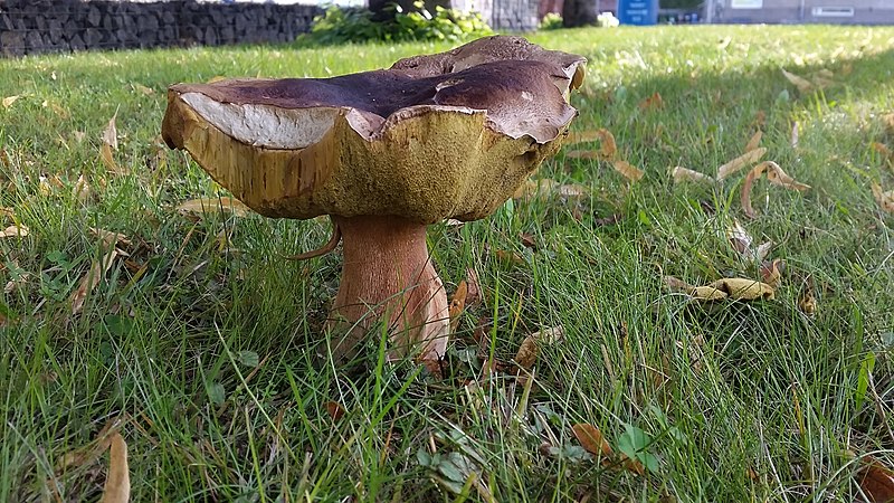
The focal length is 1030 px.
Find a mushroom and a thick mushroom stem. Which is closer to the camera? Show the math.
Mushroom: at (383, 163), depth ≈ 40.2 cm
Thick mushroom stem: at (389, 287), depth ≈ 49.0 cm
Depths: 40.2 < 49.0
Closer: mushroom
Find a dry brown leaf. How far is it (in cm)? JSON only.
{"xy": [214, 206], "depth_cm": 62.6}
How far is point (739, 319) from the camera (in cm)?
52.5
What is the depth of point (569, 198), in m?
0.684
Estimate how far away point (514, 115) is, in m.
0.432
